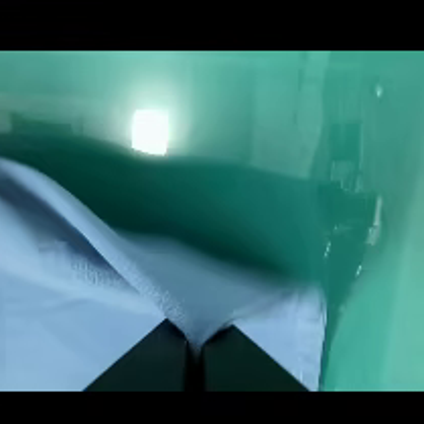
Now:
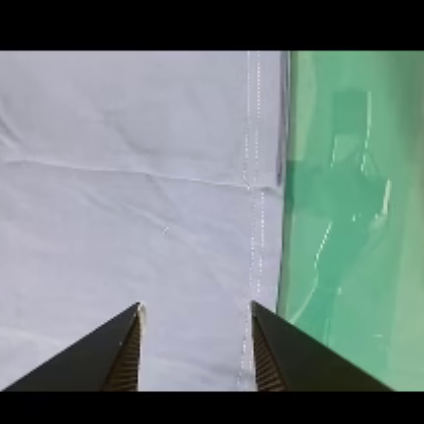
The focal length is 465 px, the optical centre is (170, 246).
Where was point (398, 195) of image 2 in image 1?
out of view
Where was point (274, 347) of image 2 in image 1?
on the gripper
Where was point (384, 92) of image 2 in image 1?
out of view
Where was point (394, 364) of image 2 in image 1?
out of view
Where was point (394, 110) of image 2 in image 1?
out of view
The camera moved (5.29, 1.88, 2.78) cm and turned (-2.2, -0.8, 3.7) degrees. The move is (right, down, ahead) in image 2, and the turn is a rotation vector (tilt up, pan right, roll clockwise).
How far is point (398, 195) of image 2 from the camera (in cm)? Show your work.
Same point in image 1: out of view, so can't triangulate
Depth by eye ≈ 31.8 cm
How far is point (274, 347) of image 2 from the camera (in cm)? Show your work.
Same point in image 1: it moves with the camera, so can't triangulate
Depth by eye ≈ 13.6 cm
